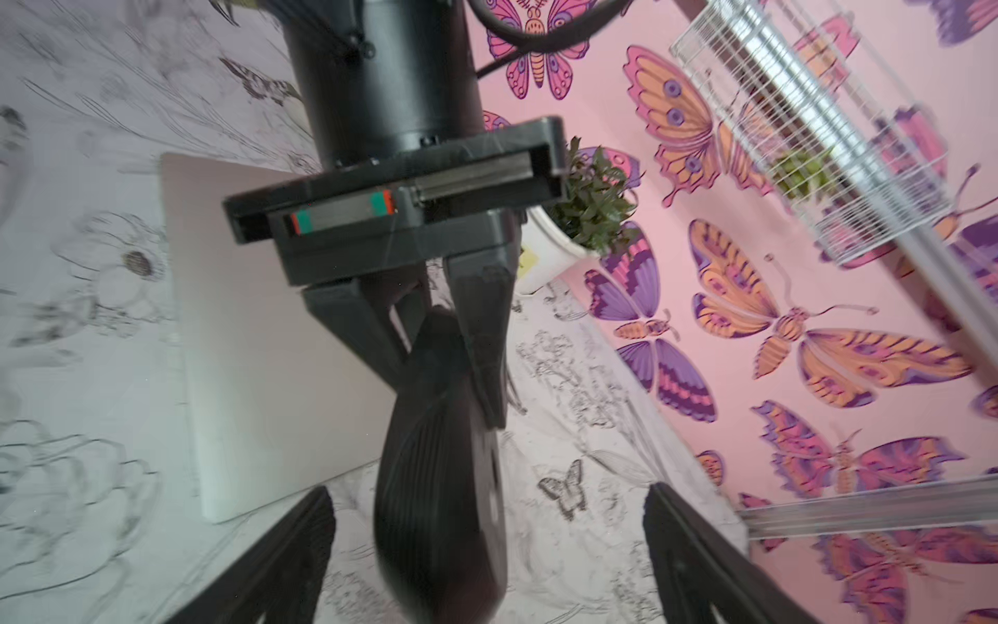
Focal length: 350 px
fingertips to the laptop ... 0.26 m
